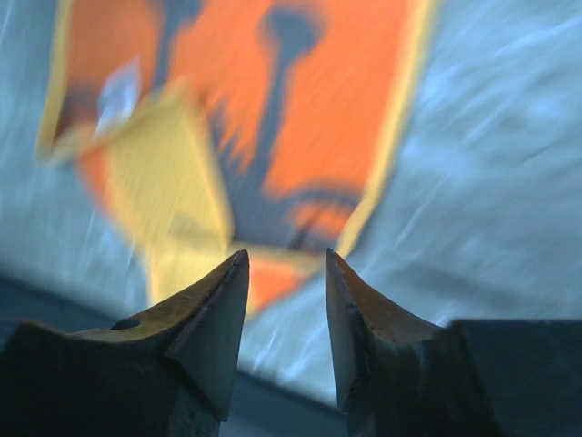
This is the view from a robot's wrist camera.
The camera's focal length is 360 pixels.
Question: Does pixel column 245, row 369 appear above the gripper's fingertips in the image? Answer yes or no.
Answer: No.

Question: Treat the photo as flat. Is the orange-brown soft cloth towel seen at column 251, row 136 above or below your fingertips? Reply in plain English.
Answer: In the photo, the orange-brown soft cloth towel seen at column 251, row 136 is above the fingertips.

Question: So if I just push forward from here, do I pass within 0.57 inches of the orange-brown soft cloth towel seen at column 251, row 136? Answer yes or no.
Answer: no

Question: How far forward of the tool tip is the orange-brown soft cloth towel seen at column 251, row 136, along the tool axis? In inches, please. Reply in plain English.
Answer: Projected onto the approach axis, the distance from the fingertips to the orange-brown soft cloth towel seen at column 251, row 136 comes to 4.2 inches.

